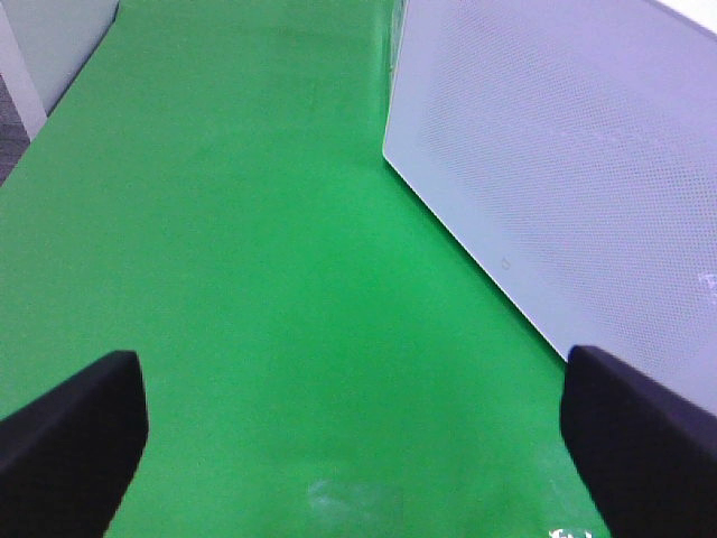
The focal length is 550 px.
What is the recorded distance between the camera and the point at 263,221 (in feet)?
1.602

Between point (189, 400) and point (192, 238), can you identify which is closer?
point (189, 400)

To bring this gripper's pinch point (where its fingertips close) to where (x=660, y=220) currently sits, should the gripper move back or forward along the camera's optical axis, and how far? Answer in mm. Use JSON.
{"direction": "forward", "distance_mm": 184}

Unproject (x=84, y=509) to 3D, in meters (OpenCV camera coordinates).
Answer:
(-0.046, 0.045, 0.095)

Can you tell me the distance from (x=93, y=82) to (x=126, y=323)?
0.321 m

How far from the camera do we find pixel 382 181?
0.532m

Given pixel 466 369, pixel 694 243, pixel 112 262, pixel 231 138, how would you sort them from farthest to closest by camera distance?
pixel 231 138 > pixel 112 262 > pixel 466 369 > pixel 694 243

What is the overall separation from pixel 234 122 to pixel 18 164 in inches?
7.92

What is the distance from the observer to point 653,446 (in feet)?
0.295

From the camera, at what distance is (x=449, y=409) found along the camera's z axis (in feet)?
1.265

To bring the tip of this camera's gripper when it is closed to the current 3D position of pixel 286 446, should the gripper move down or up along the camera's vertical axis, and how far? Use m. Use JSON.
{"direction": "down", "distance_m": 0.100}

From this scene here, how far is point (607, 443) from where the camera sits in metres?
0.104

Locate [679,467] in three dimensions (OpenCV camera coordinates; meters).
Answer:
(0.048, 0.033, 0.083)

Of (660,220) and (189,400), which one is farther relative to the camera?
(189,400)

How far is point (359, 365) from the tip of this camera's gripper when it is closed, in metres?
0.287

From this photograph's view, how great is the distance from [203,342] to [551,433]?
254 mm

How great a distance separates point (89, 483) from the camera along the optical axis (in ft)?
0.318

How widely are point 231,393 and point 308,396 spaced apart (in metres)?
0.053

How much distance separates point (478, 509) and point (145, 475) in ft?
0.680

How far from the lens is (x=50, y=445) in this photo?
8.5 cm

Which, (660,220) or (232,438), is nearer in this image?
(660,220)

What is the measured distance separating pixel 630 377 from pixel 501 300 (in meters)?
0.355

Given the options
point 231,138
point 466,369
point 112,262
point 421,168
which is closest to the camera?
point 466,369

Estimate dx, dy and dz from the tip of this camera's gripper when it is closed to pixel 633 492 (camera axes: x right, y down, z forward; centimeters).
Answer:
(4.8, 1.1, -2.5)

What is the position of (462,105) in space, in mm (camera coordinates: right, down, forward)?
(80, -104, 418)

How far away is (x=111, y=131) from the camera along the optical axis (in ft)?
1.807

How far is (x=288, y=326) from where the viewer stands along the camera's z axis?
1.378ft
